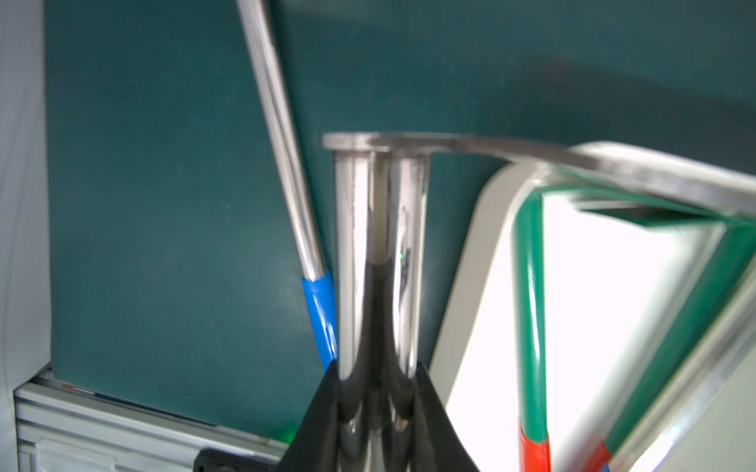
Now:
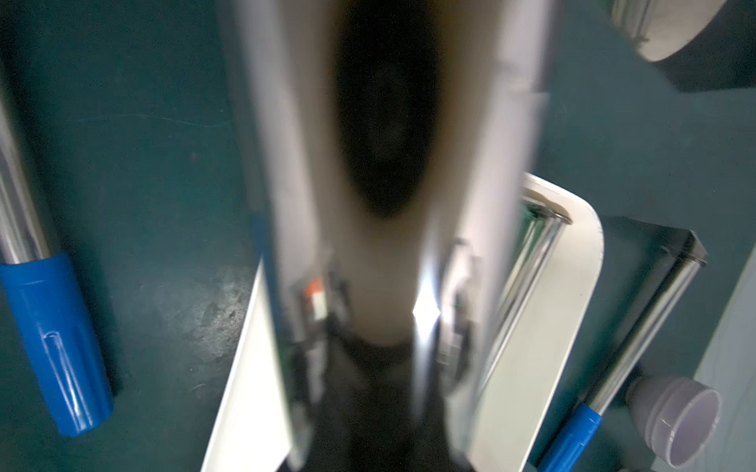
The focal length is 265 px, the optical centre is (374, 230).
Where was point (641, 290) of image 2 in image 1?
out of view
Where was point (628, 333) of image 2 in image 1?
out of view
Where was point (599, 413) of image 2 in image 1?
out of view
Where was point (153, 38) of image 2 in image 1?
[377, 116]
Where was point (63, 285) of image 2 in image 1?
[331, 296]
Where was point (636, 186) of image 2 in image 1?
out of view
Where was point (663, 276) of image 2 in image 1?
out of view
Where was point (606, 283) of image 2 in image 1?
out of view
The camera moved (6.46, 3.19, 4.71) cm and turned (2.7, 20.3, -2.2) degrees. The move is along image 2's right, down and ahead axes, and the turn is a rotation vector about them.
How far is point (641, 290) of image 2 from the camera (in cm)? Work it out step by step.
In image 1: out of view, so can't triangulate
Depth by eye ≈ 36.0 cm
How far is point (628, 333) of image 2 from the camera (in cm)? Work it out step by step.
In image 1: out of view, so can't triangulate
Depth by eye ≈ 36.1 cm
